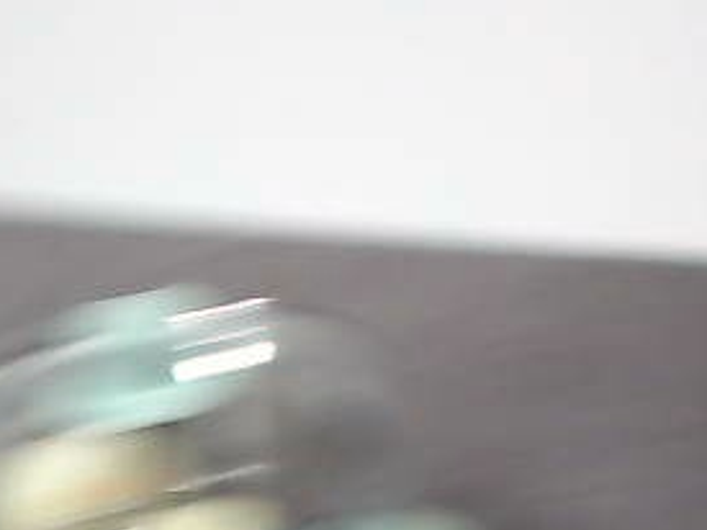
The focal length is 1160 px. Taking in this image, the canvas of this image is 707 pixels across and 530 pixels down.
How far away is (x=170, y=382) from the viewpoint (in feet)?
1.167

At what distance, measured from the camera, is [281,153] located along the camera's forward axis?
2.847 ft

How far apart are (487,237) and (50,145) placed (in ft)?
1.201

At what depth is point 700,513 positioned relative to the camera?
0.533m

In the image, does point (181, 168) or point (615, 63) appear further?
point (181, 168)

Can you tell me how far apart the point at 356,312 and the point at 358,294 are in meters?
0.025

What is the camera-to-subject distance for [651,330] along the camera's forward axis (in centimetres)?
69.1

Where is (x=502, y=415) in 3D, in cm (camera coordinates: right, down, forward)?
(8.1, 8.1, 62.2)

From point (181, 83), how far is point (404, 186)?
0.608 ft

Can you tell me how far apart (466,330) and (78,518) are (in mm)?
372

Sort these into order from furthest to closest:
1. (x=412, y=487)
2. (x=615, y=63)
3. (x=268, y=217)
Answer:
(x=268, y=217) → (x=615, y=63) → (x=412, y=487)

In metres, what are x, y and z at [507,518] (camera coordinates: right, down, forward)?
(0.073, 0.120, 0.541)

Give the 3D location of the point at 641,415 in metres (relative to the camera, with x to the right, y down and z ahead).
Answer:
(0.152, 0.079, 0.610)

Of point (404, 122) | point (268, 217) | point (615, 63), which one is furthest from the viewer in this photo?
point (268, 217)

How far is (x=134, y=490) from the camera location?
1.260 feet

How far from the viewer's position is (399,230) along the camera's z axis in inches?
33.51

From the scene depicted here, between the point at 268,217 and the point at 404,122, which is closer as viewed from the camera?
the point at 404,122

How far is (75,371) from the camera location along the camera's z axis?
16.22 inches

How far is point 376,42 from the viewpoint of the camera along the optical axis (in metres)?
0.806

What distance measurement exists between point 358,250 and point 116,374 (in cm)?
48.1

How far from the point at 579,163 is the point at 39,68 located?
0.424m

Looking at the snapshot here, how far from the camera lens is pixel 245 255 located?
842mm

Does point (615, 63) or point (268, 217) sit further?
point (268, 217)
